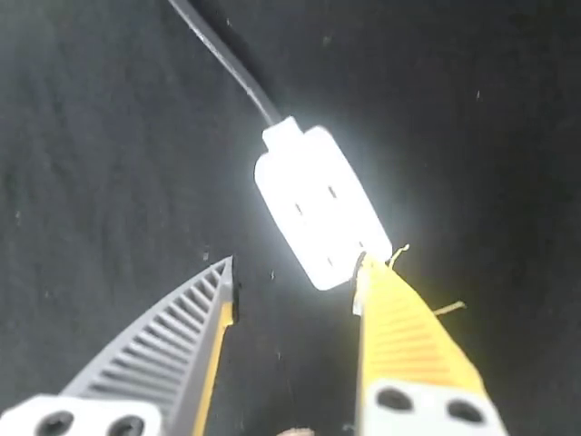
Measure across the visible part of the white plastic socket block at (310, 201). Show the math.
Actual size ≈ 3.4 cm
Edges: (275, 220), (357, 178)
Apparent size = sqrt((357 - 275)^2 + (220 - 178)^2) = 92 px
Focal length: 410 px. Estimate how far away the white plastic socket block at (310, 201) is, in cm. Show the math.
Distance = focal length * actual size / apparent size = 410 * 3.4 / 92 = 15.2 cm
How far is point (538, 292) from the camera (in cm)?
17.2
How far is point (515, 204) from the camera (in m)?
0.158
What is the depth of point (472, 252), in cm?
16.4
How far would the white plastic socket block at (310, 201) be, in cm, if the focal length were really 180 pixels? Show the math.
Distance = focal length * actual size / apparent size = 180 * 3.4 / 92 = 6.7 cm
